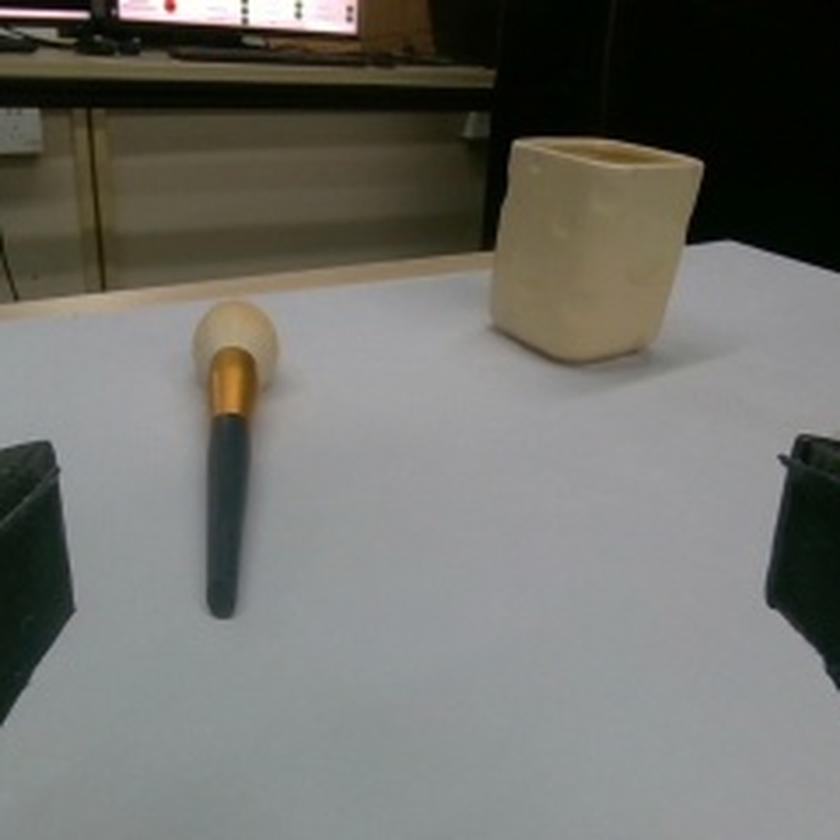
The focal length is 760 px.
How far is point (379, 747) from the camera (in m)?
0.196
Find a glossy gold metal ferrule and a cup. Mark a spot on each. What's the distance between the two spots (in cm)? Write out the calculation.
Glossy gold metal ferrule: pixel (232, 365), depth ≈ 33.2 cm
Cup: pixel (596, 204), depth ≈ 37.6 cm
Offset in the image plane ≈ 19.3 cm
Depth offset = 37.6 − 33.2 = 4.4 cm
Total distance = √(offset in the image plane² + depth offset²) = √(19.3² + 4.4²) = 19.8 cm
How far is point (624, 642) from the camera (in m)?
0.233
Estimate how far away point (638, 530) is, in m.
0.286
